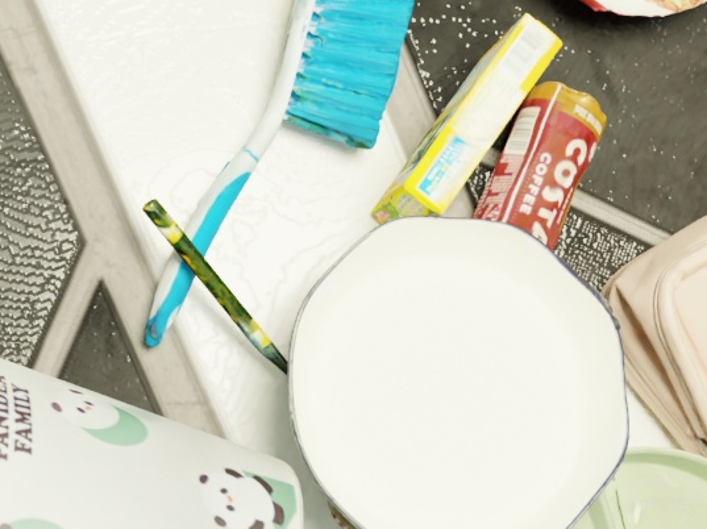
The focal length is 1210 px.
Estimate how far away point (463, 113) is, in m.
0.74
